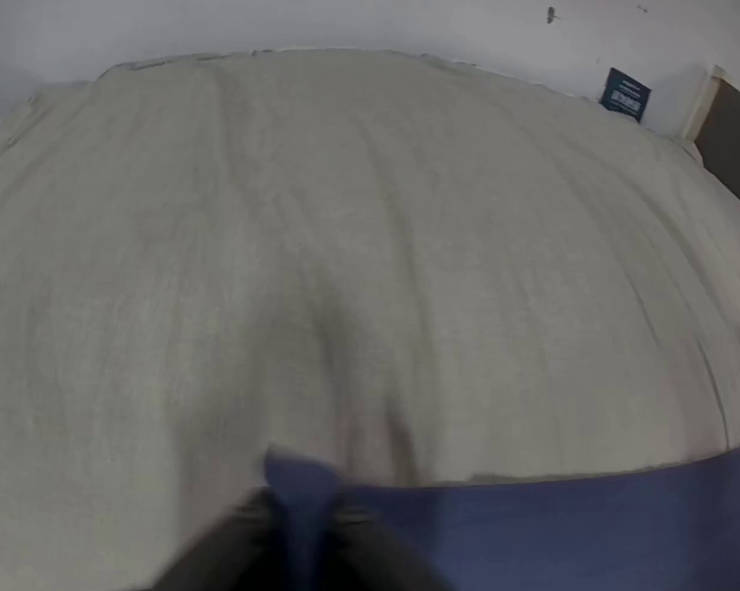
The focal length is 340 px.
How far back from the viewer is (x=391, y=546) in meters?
0.067

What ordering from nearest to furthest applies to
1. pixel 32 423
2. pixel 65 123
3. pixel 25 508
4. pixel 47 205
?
pixel 25 508, pixel 32 423, pixel 47 205, pixel 65 123

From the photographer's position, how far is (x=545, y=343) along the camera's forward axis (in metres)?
0.158

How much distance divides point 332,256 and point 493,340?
87mm

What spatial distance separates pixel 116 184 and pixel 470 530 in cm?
29.7

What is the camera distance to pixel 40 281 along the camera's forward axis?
0.138 m

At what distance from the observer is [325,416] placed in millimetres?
120

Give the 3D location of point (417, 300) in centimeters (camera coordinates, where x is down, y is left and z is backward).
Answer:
(0.2, -2.2, -16.0)

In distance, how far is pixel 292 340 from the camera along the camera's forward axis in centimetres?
13.7

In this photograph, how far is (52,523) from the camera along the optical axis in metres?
0.071

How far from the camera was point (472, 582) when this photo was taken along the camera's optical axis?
0.095 m

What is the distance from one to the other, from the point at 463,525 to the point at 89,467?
14.7cm

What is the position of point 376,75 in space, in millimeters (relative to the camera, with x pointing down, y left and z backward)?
(-305, -21, -420)

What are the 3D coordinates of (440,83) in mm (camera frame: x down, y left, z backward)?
(-303, -111, -435)

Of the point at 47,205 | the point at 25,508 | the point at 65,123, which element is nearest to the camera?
the point at 25,508

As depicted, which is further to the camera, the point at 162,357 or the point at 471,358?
the point at 471,358

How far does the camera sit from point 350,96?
334 mm

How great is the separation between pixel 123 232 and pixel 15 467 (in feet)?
0.470

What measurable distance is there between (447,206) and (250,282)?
130 millimetres

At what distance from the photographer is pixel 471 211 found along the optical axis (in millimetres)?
214

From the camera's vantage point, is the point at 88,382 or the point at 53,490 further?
the point at 88,382

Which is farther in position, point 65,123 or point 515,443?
point 65,123

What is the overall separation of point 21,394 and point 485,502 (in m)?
0.213
